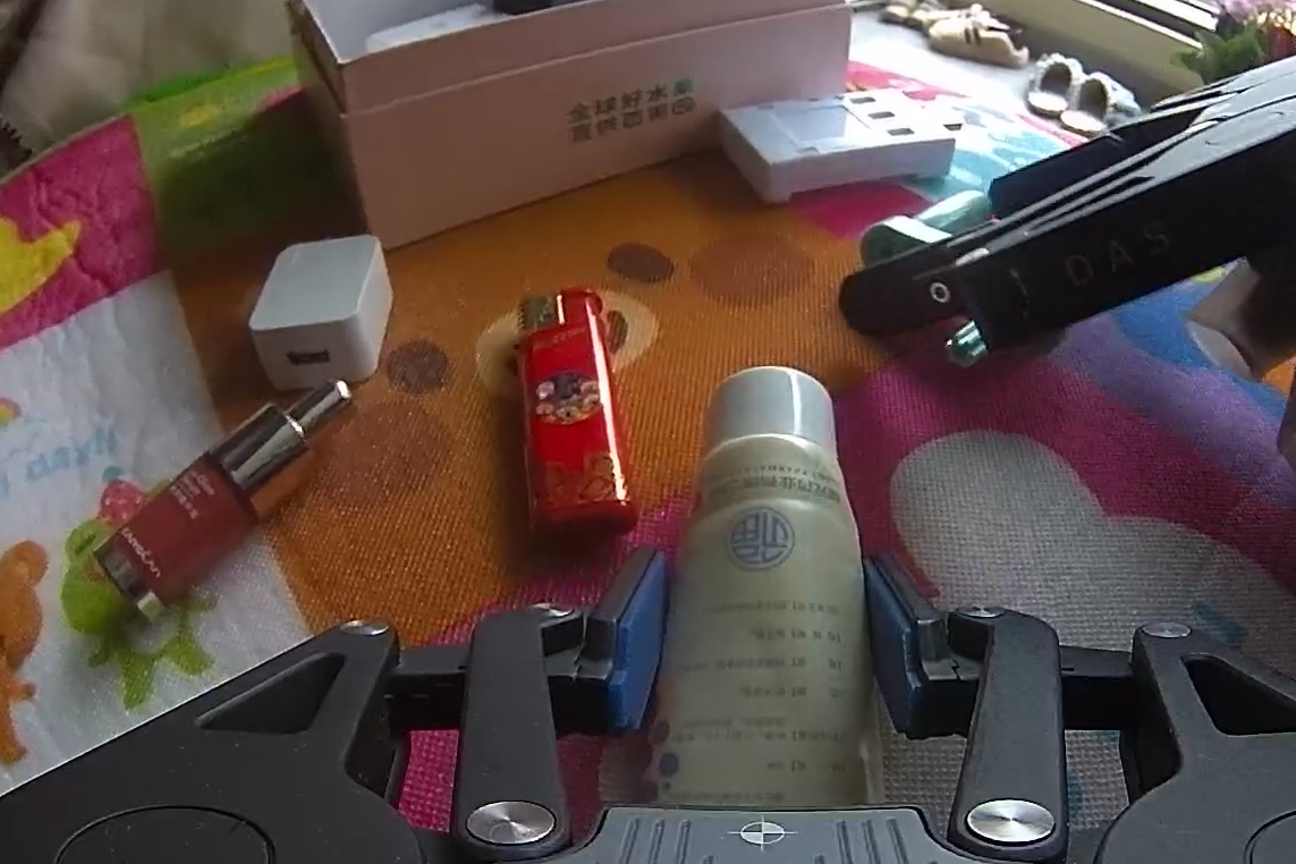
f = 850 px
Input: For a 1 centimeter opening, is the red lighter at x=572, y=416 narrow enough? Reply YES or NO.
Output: NO
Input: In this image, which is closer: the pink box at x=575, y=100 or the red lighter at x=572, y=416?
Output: the red lighter
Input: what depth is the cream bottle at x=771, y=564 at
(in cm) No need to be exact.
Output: 13 centimeters
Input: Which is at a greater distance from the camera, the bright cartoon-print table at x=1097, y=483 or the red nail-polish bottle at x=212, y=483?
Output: the bright cartoon-print table
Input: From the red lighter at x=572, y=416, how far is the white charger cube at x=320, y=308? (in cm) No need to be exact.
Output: 8 centimeters
